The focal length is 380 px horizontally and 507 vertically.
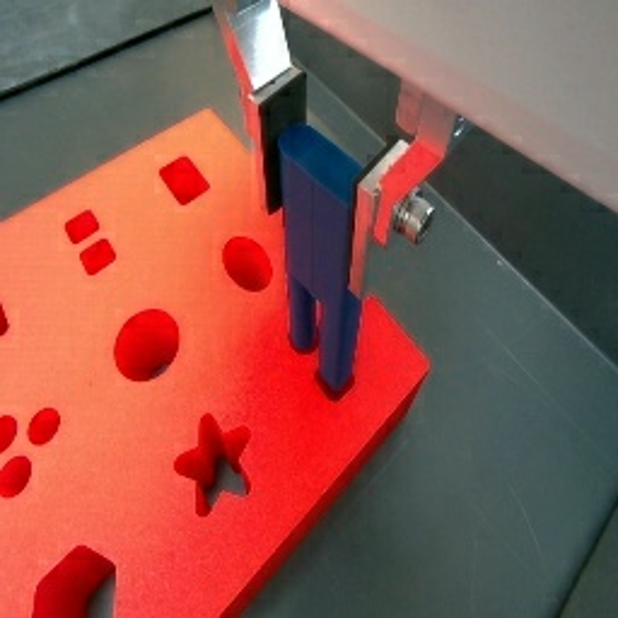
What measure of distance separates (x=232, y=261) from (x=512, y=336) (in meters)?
0.209

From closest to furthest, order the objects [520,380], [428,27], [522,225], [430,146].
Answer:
[428,27], [430,146], [520,380], [522,225]

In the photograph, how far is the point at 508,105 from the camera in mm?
65

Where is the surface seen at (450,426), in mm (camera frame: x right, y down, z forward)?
(97, 58, 247)

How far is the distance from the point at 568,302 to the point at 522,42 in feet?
0.921

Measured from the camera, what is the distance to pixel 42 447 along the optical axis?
0.181 meters

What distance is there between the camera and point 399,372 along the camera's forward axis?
0.208 m

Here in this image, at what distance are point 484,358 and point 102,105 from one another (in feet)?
1.296

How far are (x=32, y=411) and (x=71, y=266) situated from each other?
71 mm

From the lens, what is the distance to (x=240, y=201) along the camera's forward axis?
258 millimetres

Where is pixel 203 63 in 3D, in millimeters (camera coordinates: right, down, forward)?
(-109, -205, 417)

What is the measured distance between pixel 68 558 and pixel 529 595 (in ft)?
0.772

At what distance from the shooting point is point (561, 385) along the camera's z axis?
0.263 metres

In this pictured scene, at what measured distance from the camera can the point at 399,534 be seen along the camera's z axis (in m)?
0.217

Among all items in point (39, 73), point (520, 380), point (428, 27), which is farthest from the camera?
point (39, 73)

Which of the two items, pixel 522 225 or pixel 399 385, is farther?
pixel 522 225

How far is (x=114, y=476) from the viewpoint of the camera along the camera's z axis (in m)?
0.177

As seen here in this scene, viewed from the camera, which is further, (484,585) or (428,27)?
(484,585)

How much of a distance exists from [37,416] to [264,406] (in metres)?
0.115

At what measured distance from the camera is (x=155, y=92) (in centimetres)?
39.0

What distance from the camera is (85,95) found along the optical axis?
0.384 meters

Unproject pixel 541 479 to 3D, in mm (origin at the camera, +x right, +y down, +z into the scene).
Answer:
(151, 80, 234)

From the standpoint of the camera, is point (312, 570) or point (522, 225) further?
point (522, 225)
